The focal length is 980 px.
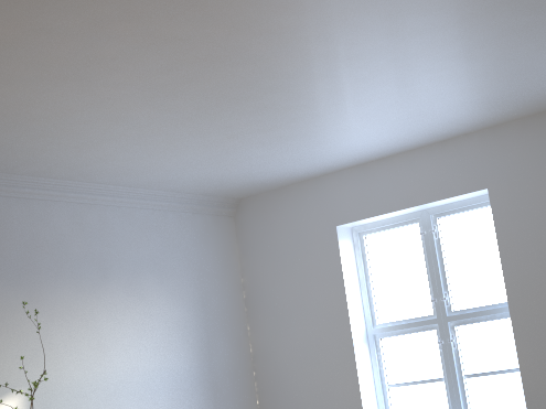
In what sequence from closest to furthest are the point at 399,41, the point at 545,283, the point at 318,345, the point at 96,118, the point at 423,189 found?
the point at 399,41, the point at 96,118, the point at 545,283, the point at 423,189, the point at 318,345

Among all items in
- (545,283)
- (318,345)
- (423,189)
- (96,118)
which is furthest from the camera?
(318,345)

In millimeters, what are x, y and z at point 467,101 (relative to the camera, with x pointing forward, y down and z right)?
(5660, -594, 1124)

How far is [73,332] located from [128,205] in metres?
1.03

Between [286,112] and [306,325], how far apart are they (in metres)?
2.26

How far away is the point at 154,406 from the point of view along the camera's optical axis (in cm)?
655

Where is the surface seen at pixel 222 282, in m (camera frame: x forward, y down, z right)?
(7.37, 0.59, -0.38)

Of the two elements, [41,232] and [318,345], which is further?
[318,345]

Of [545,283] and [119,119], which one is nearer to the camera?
[119,119]

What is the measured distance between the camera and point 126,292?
6.57 m

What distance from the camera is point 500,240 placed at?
6.27m

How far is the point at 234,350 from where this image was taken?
731cm

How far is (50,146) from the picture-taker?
5.41m

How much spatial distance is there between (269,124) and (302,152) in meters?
0.83

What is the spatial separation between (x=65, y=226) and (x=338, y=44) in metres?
2.63

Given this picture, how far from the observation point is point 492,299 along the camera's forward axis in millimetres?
6545

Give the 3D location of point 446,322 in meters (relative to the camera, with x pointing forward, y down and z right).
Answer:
(6.69, 0.81, 1.18)

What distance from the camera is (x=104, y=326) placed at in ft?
20.8

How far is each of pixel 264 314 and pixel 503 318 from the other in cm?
185

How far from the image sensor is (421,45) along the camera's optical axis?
457cm

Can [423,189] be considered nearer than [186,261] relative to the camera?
Yes

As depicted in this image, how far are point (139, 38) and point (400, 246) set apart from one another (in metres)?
3.48

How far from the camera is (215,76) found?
461 centimetres
